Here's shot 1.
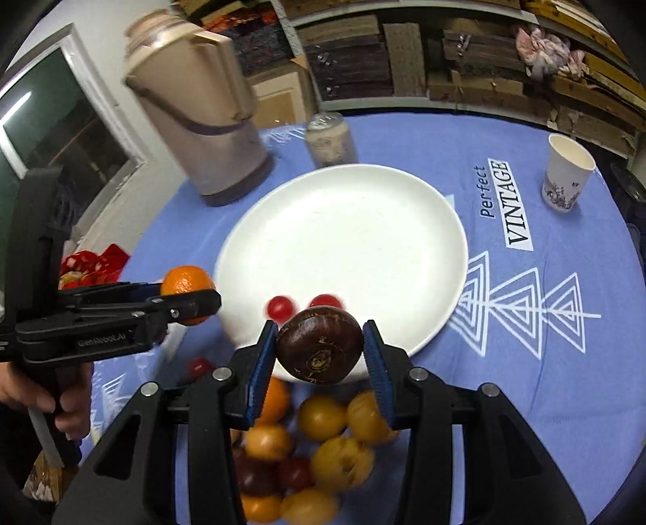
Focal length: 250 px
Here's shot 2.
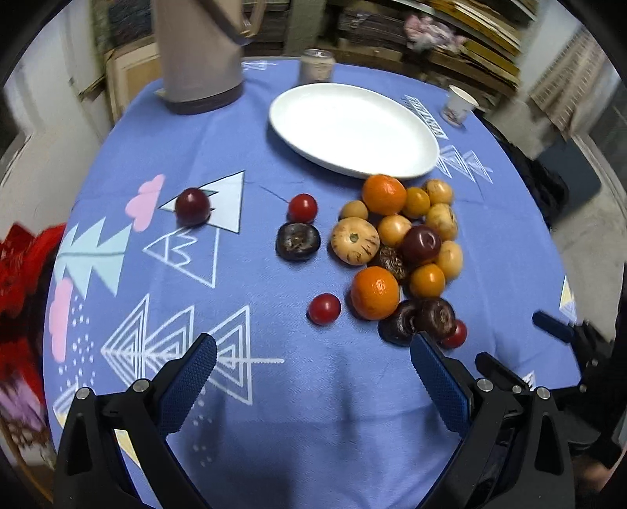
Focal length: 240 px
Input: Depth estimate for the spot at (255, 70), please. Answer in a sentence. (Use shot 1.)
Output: The camera is 1075 mm from the spot at (255, 70).
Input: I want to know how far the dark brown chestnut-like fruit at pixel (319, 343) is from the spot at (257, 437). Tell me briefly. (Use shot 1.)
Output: 126 mm
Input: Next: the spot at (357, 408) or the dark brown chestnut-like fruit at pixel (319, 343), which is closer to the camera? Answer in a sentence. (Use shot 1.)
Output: It looks like the dark brown chestnut-like fruit at pixel (319, 343) is nearer.
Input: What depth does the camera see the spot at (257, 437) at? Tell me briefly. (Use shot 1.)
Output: Maybe 158 mm.
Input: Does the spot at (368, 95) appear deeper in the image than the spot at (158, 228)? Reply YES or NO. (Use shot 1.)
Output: YES
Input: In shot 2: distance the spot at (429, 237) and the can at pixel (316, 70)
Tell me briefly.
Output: approx 360 mm
